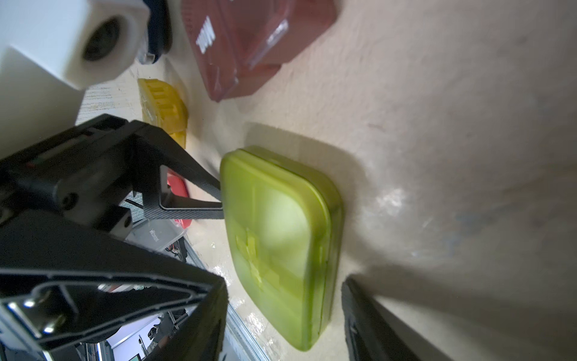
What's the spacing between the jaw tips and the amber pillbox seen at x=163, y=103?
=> ~0.161 meters
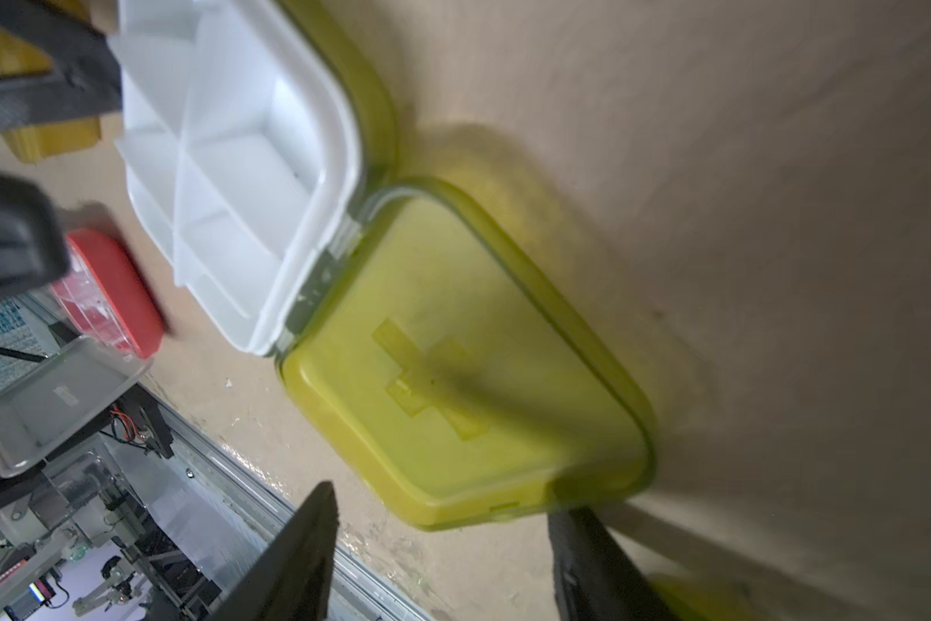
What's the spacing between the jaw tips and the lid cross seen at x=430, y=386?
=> ~0.028 meters
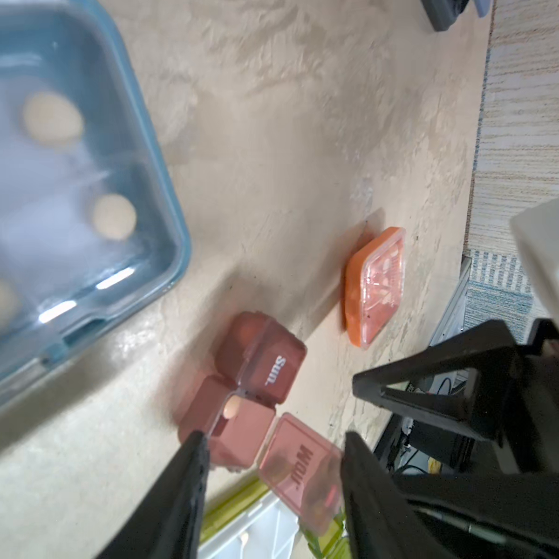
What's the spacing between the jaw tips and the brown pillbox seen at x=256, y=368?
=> ~0.034 meters
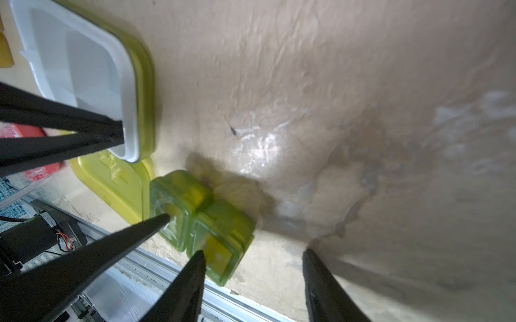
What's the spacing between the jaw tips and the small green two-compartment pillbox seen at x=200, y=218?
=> ~0.036 meters
